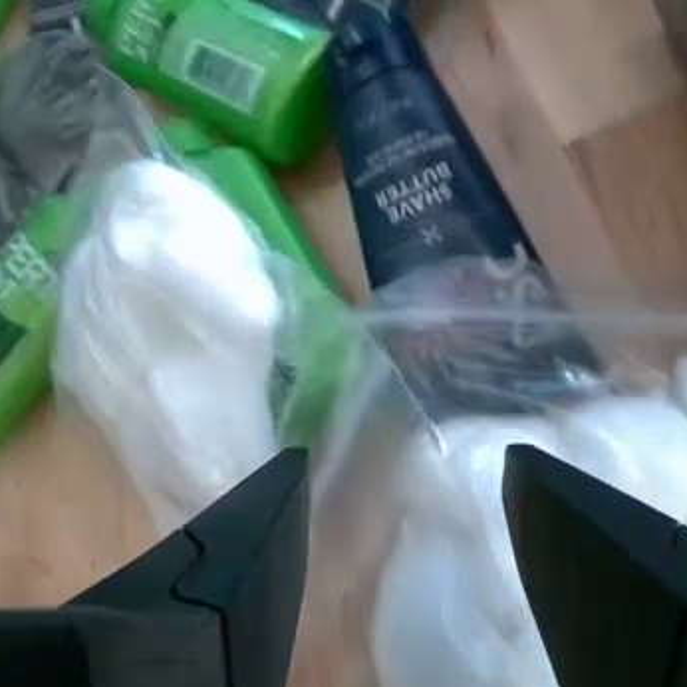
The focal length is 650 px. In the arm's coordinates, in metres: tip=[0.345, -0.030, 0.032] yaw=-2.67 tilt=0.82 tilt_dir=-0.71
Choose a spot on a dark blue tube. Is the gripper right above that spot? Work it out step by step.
Dark blue tube: at (433, 219)
Where the gripper would land: (445, 486)
Error right in the picture: about 0.000 m
Error up in the picture: about 0.062 m
Picture right, in the arm's axes = (cos(yaw), sin(yaw)) = (cos(-2.67), sin(-2.67)) = (-0.891, -0.454)
Picture up, in the arm's axes = (-sin(yaw), cos(yaw)) = (0.454, -0.891)
Move = error right * picture right + error up * picture up = 0.000 * (-0.891, -0.454) + 0.062 * (0.454, -0.891) = (0.028, -0.055) m
New position = tip + move = (0.345, -0.030) + (0.028, -0.055) = (0.373, -0.085) m
Distance to move = sqrt(0.028^2 + (-0.055)^2) = 0.062 m
Lined up (within 0.02 m)? 0.062 >= 0.02, so no
